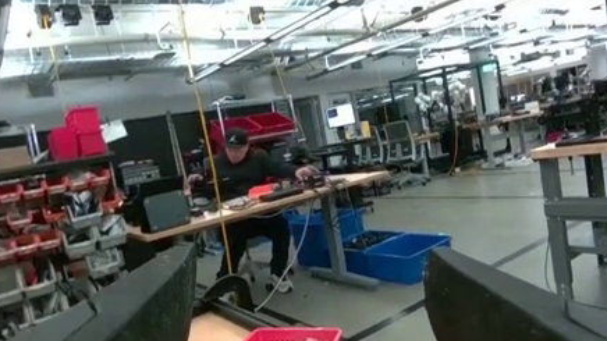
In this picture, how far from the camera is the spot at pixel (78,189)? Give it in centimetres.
203.8 centimetres.
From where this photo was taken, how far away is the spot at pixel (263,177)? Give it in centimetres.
290.6 centimetres.
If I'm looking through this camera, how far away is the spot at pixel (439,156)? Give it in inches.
217.8 inches.
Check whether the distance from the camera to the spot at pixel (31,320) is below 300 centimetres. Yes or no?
Yes.
